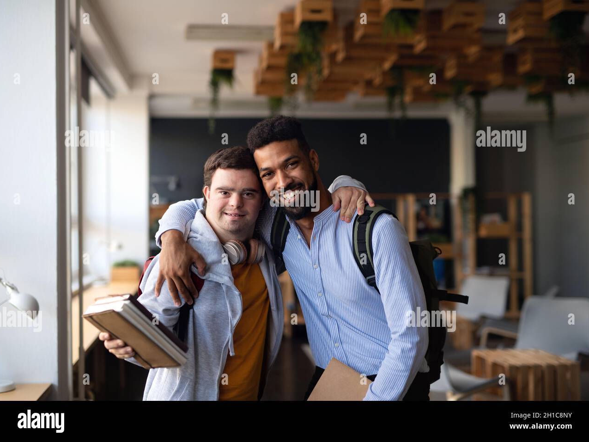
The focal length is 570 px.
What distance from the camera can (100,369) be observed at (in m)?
5.40

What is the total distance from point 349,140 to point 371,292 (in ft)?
24.2

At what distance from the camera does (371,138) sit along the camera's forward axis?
932 centimetres

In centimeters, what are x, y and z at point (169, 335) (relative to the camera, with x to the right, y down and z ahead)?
(-37, 34, 171)

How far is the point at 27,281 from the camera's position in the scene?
2.73 m

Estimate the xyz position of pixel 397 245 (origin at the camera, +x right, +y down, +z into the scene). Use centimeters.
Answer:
(32, 8, 178)

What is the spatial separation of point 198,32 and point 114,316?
4.70 meters

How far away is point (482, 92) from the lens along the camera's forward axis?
6.91 metres

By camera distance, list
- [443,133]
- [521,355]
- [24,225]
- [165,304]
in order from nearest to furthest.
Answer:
[165,304]
[24,225]
[521,355]
[443,133]

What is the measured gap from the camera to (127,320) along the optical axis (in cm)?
162

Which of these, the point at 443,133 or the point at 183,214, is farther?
the point at 443,133

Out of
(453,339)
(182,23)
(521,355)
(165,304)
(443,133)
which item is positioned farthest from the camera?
(443,133)

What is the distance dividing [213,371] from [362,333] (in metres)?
0.51

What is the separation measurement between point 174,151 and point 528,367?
6316 millimetres

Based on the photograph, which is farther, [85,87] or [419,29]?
[85,87]

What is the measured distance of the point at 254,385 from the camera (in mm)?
1942

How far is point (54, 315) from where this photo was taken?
108 inches

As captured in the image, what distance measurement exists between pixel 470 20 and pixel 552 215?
6764mm

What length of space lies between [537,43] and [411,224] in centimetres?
371

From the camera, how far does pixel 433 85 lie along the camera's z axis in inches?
265

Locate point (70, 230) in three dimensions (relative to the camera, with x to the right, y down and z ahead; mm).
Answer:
(-1112, 49, 2844)

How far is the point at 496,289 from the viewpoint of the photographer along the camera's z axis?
7.09 m
